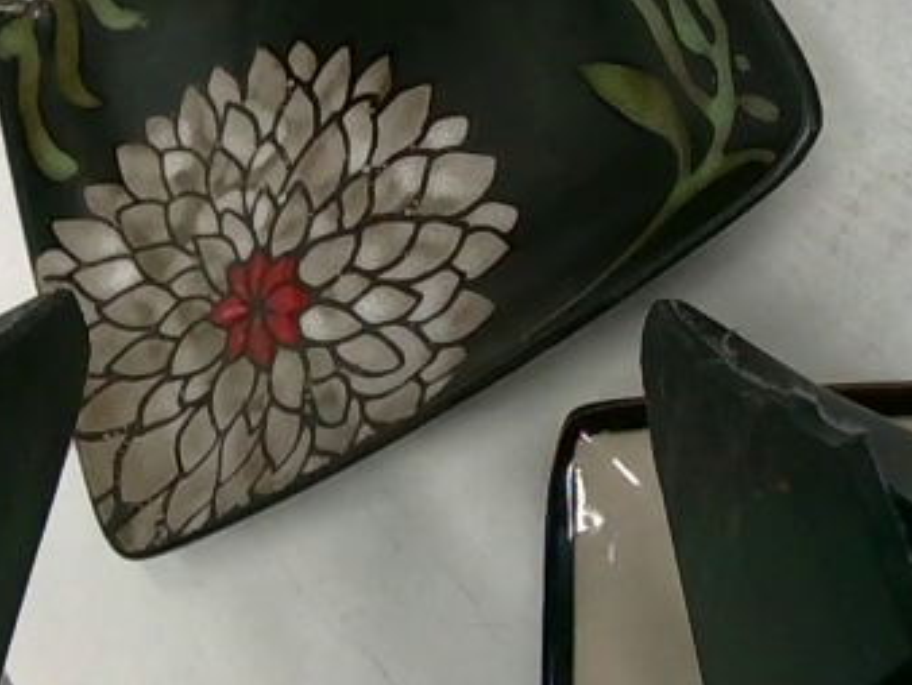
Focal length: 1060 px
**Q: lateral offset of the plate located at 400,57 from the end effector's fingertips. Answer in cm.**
0.4 cm right

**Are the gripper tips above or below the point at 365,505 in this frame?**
above

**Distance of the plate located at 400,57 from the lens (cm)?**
26.7 cm

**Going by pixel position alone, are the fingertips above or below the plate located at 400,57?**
below

